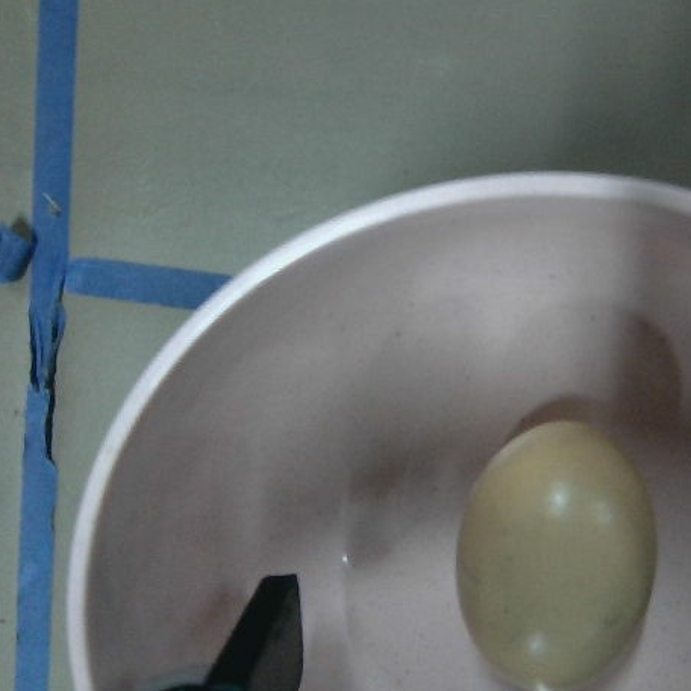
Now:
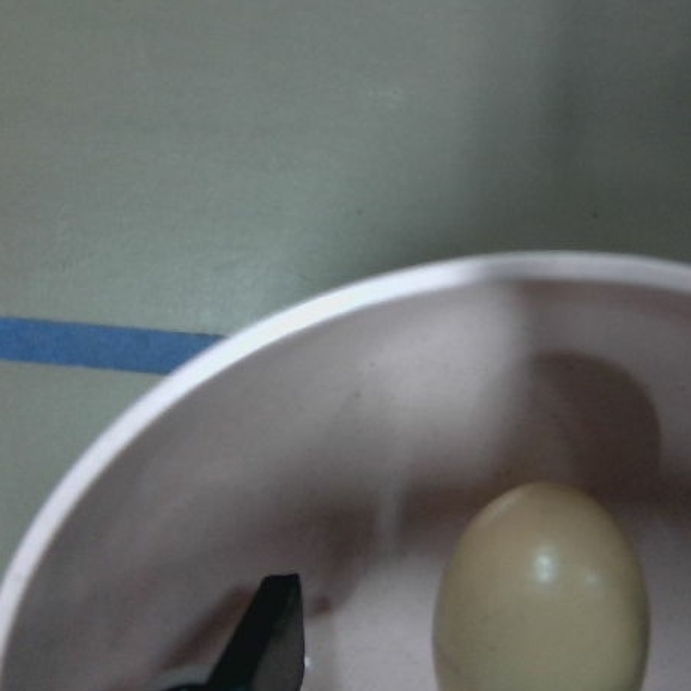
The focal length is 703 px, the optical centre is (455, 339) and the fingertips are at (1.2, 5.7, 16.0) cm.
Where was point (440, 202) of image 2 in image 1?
[481, 164]
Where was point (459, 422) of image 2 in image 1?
[492, 365]
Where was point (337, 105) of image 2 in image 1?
[390, 72]
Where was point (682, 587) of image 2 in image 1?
out of view
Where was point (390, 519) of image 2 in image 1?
[424, 460]
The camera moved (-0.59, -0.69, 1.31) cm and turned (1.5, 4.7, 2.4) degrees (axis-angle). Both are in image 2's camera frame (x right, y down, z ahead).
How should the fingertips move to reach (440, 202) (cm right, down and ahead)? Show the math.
In image 1: (481, 164)
Lens distortion: small
Without the rotation = (481, 164) rotated by (-1.5, -4.7, -2.4) degrees = (416, 184)
Shift in x = 416 - 440 = -24 px
Pixels from centre = 416 - 455 = -39 px
Depth = (focal length * move right - pixels from centre * move ahead) / shift = (703 * (-0.59) - (-39) * 1.31) / (-24) = (-414.77 - (-51.09)) / (-24) = -363.68 / (-24) = 15.2 cm
Right of the camera = (x - centre x) * depth / focal length = (440 - 455) * 15.2 / 703 = -0.3 cm
Down from the camera = (y - centre y) * depth / focal length = (202 - 339) * 15.2 / 703 = -3.0 cm
From the fingertips = (right, down, depth) - fingertips = (-0.3, -3.0, 15.2) - (1.2, 5.7, 16.0) = (-1.5, -8.7, -0.8) cm
Would the fingertips close on that exact spot? no
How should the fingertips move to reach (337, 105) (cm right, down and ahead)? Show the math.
In image 1: (390, 72)
Lens distortion: small
Without the rotation = (390, 72) rotated by (-1.5, -4.7, -2.4) degrees = (321, 94)
Shift in x = 321 - 337 = -16 px
Pixels from centre = 321 - 455 = -134 px
Depth = (focal length * move right - pixels from centre * move ahead) / shift = (703 * (-0.59) - (-134) * 1.31) / (-16) = (-414.77 - (-175.54)) / (-16) = -239.23 / (-16) = 15.0 cm
Right of the camera = (x - centre x) * depth / focal length = (337 - 455) * 15.0 / 703 = -2.5 cm
Down from the camera = (y - centre y) * depth / focal length = (105 - 339) * 15.0 / 703 = -5.0 cm
From the fingertips = (right, down, depth) - fingertips = (-2.5, -5.0, 15.0) - (1.2, 5.7, 16.0) = (-3.7, -10.7, -1.0) cm
Would the fingertips close on that exact spot? no
